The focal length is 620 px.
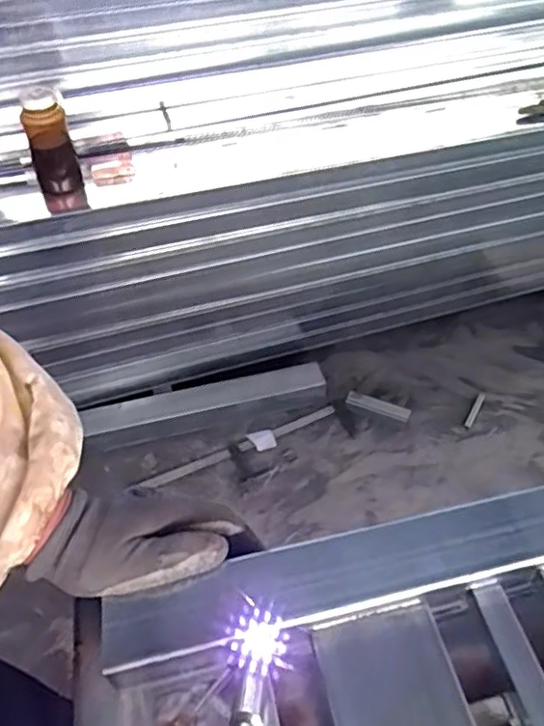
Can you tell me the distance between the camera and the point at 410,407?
5.550ft

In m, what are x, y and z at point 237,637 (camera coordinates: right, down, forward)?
(-0.021, 0.169, 0.403)

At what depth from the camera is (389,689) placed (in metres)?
0.396

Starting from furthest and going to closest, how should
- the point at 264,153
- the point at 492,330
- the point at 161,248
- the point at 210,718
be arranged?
the point at 492,330
the point at 264,153
the point at 161,248
the point at 210,718

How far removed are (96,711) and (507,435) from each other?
1.421 meters

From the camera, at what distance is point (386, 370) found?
181.5 centimetres

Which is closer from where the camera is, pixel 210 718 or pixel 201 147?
pixel 210 718

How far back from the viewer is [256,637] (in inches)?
15.85

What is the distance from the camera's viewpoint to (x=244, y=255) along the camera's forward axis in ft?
4.792

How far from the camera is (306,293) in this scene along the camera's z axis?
1.615 metres

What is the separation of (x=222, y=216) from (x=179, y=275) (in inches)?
7.01

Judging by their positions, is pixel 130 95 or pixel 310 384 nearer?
pixel 130 95

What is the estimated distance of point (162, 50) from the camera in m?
1.471

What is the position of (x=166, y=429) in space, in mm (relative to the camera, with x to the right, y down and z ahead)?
(-270, 166, 1616)

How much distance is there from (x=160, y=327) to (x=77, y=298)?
0.223 metres

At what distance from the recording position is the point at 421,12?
1647 mm

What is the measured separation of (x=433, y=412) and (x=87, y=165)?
1087 mm

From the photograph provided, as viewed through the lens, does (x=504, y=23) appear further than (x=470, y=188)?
Yes

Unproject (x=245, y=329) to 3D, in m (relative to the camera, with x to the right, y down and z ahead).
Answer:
(-0.069, -0.090, 1.629)

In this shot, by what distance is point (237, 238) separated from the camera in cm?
141.7

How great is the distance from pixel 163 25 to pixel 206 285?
638 millimetres

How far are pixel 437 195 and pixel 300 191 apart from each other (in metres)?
0.367

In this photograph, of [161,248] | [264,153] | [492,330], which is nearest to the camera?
[161,248]
